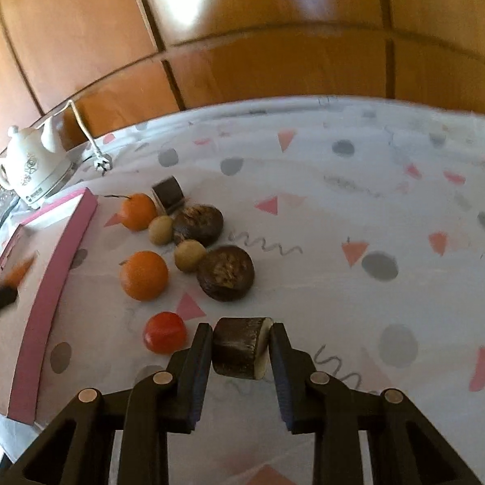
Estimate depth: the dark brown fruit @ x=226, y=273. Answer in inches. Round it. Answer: I'd say 7 inches.
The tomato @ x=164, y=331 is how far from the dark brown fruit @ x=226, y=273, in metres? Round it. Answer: roughly 0.06 metres
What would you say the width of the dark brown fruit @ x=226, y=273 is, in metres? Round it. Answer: I'd put it at 0.04 metres.
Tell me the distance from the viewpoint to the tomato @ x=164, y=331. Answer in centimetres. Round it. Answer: Roughly 15 centimetres.
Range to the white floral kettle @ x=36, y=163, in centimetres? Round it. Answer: It's 35 centimetres away.
